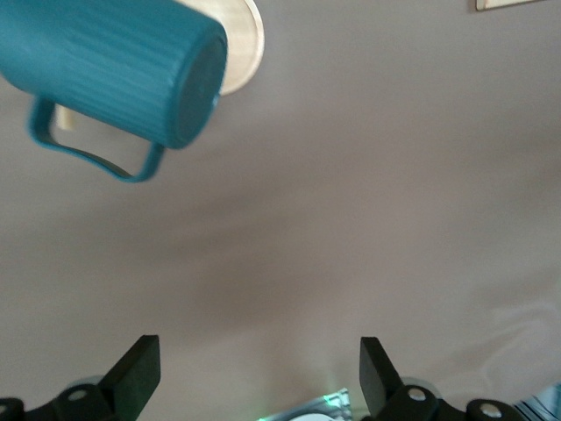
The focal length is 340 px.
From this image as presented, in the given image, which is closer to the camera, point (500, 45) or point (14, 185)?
point (14, 185)

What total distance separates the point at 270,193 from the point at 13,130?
0.315m

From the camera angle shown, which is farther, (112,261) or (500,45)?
(500,45)

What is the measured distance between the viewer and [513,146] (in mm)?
574

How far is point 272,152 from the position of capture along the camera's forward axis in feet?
1.544

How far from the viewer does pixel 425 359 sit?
70.6 centimetres

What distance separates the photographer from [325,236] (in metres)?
0.540

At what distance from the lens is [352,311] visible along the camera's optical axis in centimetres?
60.9

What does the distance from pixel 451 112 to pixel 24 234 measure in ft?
2.041

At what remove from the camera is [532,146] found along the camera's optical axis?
0.584 metres

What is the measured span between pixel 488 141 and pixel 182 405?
2.249 ft

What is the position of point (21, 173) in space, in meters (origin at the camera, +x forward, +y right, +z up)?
(0.400, -0.311, 0.049)

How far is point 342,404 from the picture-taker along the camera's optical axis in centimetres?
69.0

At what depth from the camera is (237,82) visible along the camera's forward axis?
42.0cm

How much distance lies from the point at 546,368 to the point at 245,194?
887 mm

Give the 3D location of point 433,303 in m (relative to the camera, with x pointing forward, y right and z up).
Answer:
(0.655, 0.291, -0.174)

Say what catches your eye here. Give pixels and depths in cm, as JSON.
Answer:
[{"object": "cup", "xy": [114, 74], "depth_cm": 16.3}]

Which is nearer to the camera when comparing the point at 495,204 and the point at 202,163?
the point at 202,163
